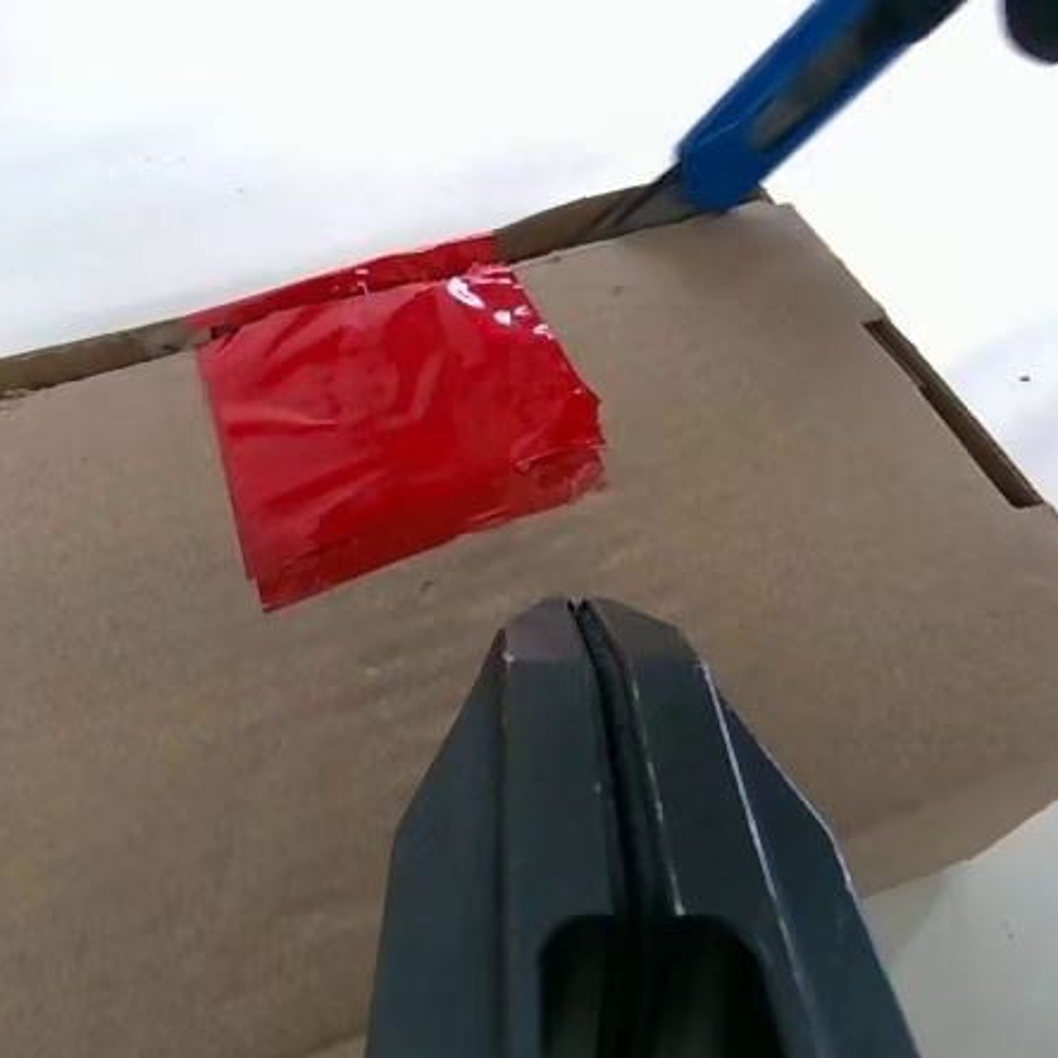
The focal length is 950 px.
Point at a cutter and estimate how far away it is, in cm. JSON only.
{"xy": [797, 82], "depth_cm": 14.3}
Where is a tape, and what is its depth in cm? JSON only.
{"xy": [396, 439], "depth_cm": 12.2}
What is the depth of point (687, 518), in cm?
11.5
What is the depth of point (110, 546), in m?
0.12
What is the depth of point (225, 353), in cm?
13.2
